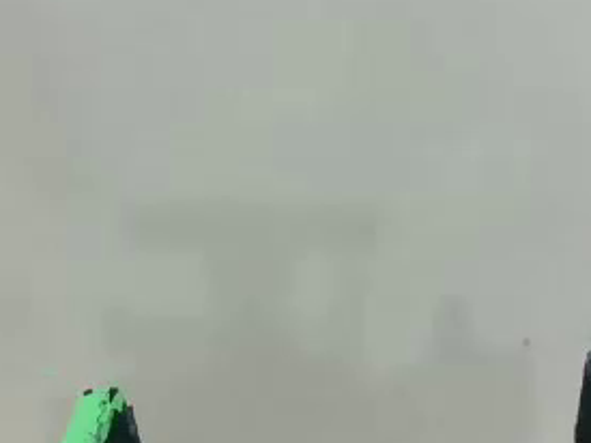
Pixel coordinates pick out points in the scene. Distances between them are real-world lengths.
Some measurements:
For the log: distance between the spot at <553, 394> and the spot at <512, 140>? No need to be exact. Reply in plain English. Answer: The spot at <553, 394> and the spot at <512, 140> are 9 centimeters apart.
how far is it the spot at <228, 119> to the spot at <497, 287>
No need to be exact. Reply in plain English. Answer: The spot at <497, 287> lies at a distance from the spot at <228, 119> of about 11 centimeters.
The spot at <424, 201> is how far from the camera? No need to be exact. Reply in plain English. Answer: The range from the camera to the spot at <424, 201> is 25 centimeters.
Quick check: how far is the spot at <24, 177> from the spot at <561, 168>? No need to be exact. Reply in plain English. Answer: A string stretched from the spot at <24, 177> to the spot at <561, 168> would measure 18 centimeters.
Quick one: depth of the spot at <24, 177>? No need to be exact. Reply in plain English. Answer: The z-distance from the camera to the spot at <24, 177> is 24 centimeters.
